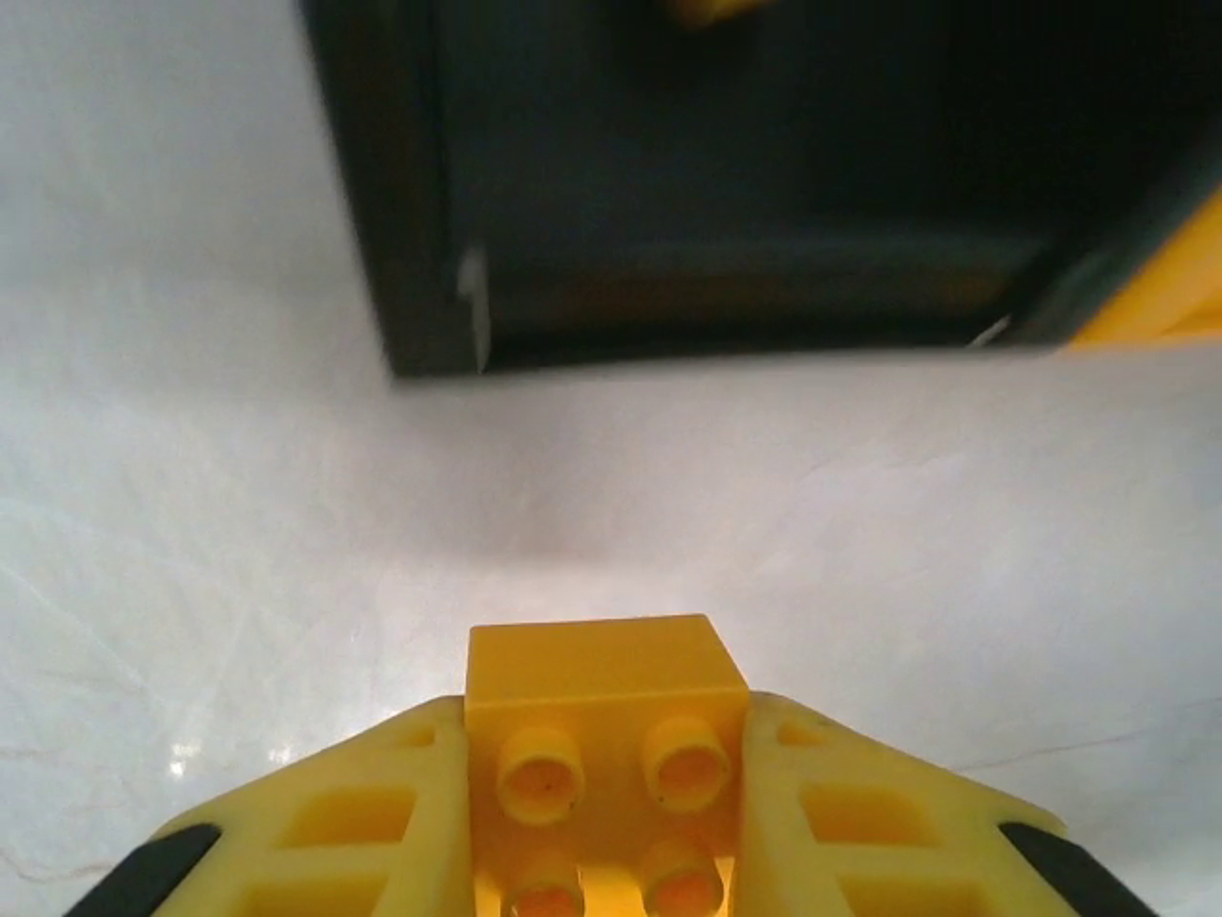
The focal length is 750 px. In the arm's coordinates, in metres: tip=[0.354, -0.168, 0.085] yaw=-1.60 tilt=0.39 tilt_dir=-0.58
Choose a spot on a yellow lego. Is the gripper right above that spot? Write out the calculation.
Yellow lego: pixel (602, 669)
Going straight down, the gripper lands at: (606, 744)
Offset right in the image ≈ -0.002 m
Offset up in the image ≈ 0.012 m
Image right, in the arm's axes = (cos(yaw), sin(yaw)) = (cos(-1.60), sin(-1.60)) = (-0.029, -1.000)
Image up, in the arm's axes = (-sin(yaw), cos(yaw)) = (1.000, -0.029)
Move = offset right × image right + offset up × image up = -0.002 × (-0.029, -1.000) + 0.012 × (1.000, -0.029) = (0.012, 0.002) m
New position = tip + move = (0.354, -0.168) + (0.012, 0.002) = (0.366, -0.166) m
Length of the move = √(0.012² + 0.002²) = 0.012 m
Lined up (within 0.02 m)? 0.012 < 0.02, so yes
